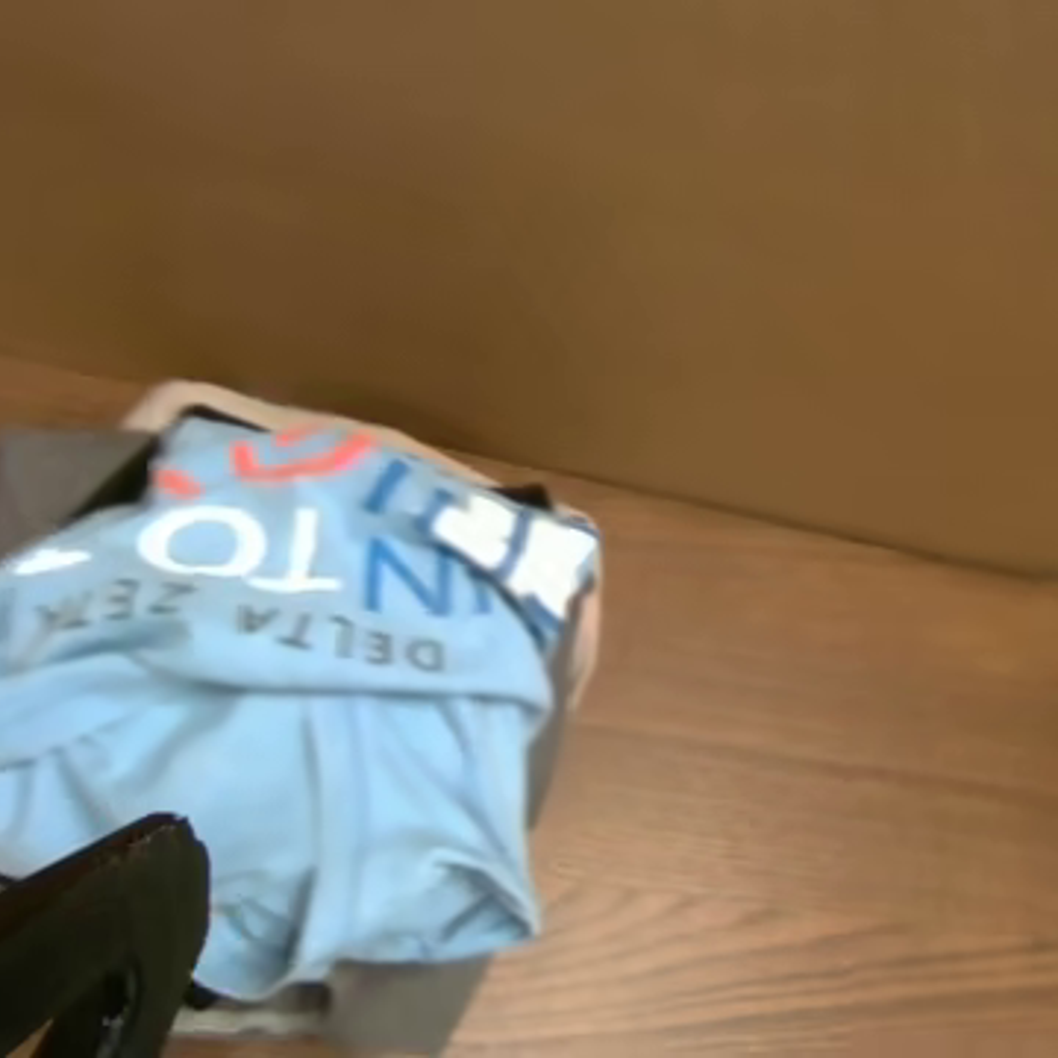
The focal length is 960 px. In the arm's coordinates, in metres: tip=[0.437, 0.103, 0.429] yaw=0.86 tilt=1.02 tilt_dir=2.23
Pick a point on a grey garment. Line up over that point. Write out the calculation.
Grey garment: pixel (386, 1009)
Spot straight below the gripper: (371, 1039)
Offset right in the picture ~ 0.001 m
Offset up in the picture ~ 0.010 m
Picture right, in the arm's axes = (cos(yaw), sin(yaw)) = (cos(0.86), sin(0.86)) = (0.652, 0.758)
Picture up, in the arm's axes = (-sin(yaw), cos(yaw)) = (-0.758, 0.652)
Move = offset right * picture right + offset up * picture up = 0.001 * (0.652, 0.758) + 0.010 * (-0.758, 0.652) = (-0.007, 0.007) m
New position = tip + move = (0.437, 0.103) + (-0.007, 0.007) = (0.430, 0.110) m
Length of the move = sqrt((-0.007)**2 + 0.007**2) = 0.010 m
Lined up already (within 0.02 m)? 0.010 < 0.02, so yes
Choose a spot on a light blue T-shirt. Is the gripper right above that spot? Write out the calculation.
Light blue T-shirt: pixel (248, 659)
Spot straight below the gripper: (371, 1039)
Offset right in the picture ~ -0.069 m
Offset up in the picture ~ 0.105 m
Picture right, in the arm's axes = (cos(yaw), sin(yaw)) = (cos(0.86), sin(0.86)) = (0.652, 0.758)
Picture up, in the arm's axes = (-sin(yaw), cos(yaw)) = (-0.758, 0.652)
Move = offset right * picture right + offset up * picture up = -0.069 * (0.652, 0.758) + 0.105 * (-0.758, 0.652) = (-0.125, 0.016) m
New position = tip + move = (0.437, 0.103) + (-0.125, 0.016) = (0.312, 0.119) m
Length of the move = sqrt((-0.125)**2 + 0.016**2) = 0.126 m
Lined up (within 0.02 m)? 0.126 >= 0.02, so no
